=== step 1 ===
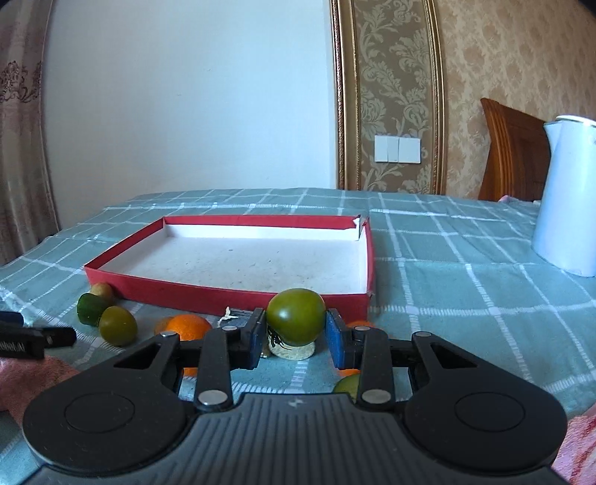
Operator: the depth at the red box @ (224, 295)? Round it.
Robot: ~22 cm
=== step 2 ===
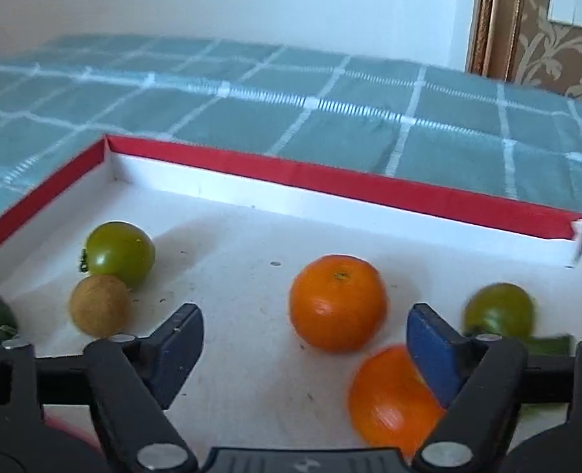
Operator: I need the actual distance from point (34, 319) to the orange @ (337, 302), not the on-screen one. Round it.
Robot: ~15 cm
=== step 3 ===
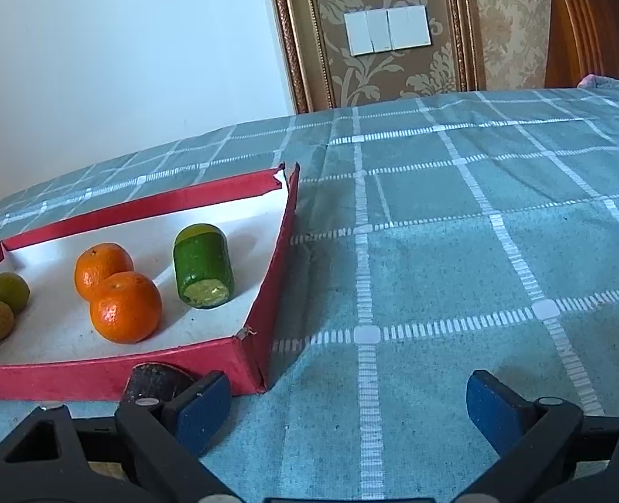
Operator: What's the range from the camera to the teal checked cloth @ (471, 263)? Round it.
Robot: ~24 cm
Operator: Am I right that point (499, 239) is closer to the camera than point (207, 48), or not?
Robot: yes
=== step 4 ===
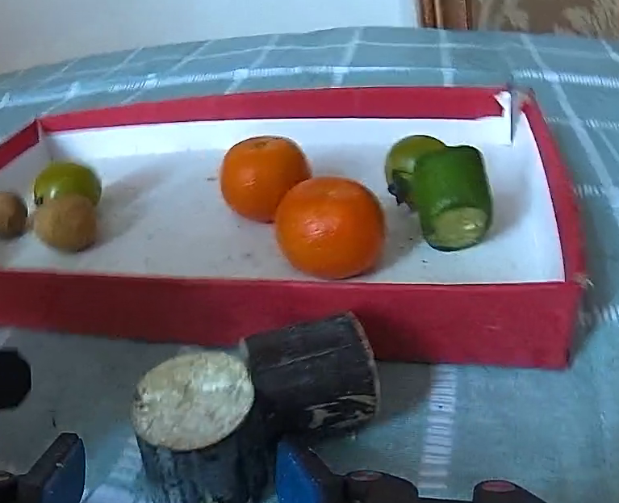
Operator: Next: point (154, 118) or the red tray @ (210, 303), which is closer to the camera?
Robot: the red tray @ (210, 303)
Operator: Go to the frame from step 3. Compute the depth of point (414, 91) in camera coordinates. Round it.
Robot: ~85 cm
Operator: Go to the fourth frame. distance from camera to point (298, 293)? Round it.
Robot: ~18 cm
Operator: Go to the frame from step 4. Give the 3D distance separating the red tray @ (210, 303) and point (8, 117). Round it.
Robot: ~45 cm
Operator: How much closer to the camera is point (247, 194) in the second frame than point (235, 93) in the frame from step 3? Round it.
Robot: 58 cm
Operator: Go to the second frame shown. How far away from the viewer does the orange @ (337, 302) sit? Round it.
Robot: ~19 cm
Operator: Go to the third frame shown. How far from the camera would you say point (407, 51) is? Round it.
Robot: ~81 cm
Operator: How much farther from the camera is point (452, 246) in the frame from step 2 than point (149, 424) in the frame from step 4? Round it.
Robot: 13 cm
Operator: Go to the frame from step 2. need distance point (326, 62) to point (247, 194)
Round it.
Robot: ~30 cm
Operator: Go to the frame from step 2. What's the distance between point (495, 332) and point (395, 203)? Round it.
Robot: ~10 cm
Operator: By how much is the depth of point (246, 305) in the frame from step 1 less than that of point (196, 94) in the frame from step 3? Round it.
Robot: 64 cm
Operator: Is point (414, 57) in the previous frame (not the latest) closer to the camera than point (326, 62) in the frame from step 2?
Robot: no
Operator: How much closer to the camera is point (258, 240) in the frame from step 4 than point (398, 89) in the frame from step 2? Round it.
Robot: 19 cm
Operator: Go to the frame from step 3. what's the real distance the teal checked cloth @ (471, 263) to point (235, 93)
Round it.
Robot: ~76 cm
